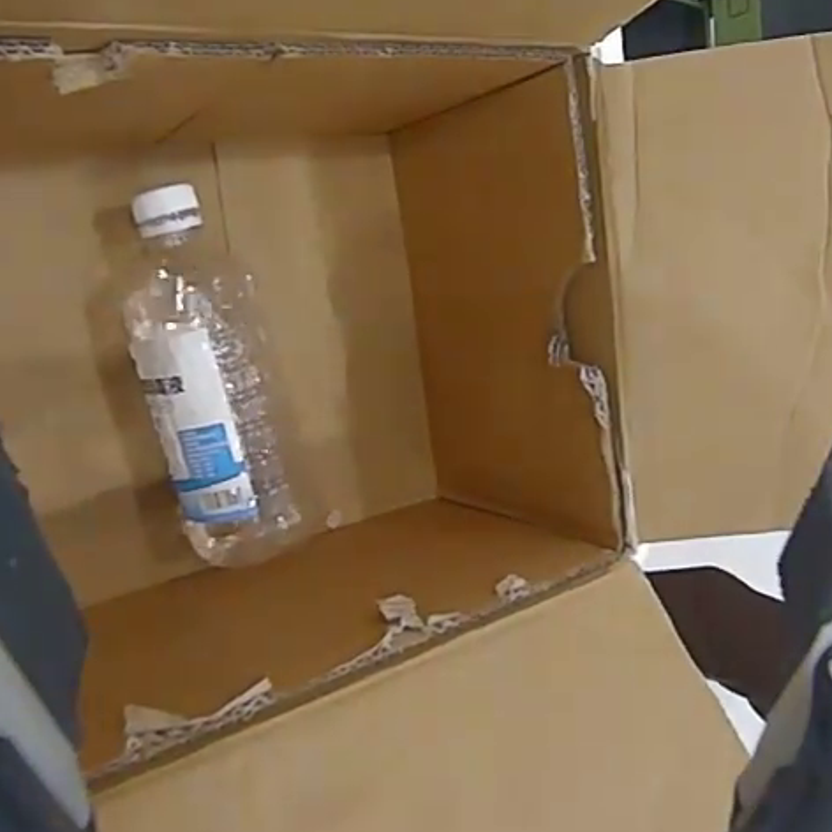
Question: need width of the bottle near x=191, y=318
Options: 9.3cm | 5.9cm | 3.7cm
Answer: 5.9cm

